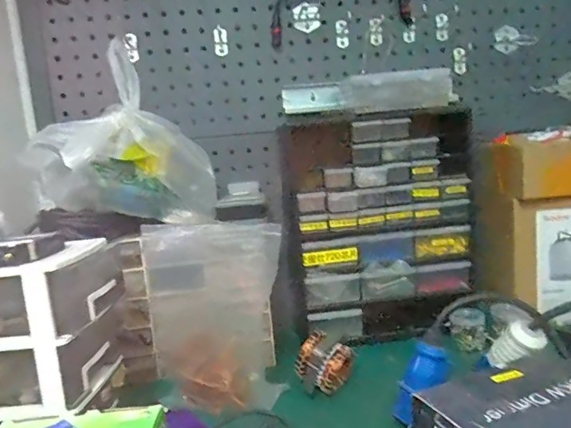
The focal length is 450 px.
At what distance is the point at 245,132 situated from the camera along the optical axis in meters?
1.006

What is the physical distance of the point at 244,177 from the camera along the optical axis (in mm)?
1027

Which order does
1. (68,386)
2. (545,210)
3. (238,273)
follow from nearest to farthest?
(68,386)
(238,273)
(545,210)

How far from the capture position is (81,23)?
93.7 cm

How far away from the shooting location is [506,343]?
62.7 centimetres

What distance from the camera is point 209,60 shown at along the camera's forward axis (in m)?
0.975

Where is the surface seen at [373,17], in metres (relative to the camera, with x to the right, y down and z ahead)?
(0.198, -0.441, 1.000)

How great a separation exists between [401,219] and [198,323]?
437 millimetres

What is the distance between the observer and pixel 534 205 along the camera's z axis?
905mm

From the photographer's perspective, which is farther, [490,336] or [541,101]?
[541,101]

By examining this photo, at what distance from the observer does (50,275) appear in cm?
55.1

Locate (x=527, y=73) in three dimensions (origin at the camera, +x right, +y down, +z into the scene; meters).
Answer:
(0.576, -0.333, 1.062)

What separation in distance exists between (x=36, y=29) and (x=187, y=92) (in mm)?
332

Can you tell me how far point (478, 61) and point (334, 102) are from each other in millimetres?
379

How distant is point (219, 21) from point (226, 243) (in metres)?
0.498

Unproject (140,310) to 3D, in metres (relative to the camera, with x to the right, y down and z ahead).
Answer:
(-0.264, 0.175, 0.812)

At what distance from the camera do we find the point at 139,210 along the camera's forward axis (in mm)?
779

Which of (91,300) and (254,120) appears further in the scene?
(254,120)

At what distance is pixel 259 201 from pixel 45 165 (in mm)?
384

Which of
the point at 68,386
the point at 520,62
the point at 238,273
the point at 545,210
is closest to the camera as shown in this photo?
the point at 68,386

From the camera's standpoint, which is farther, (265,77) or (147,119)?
(265,77)

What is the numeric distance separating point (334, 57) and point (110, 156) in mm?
529

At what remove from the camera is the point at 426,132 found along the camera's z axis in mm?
868
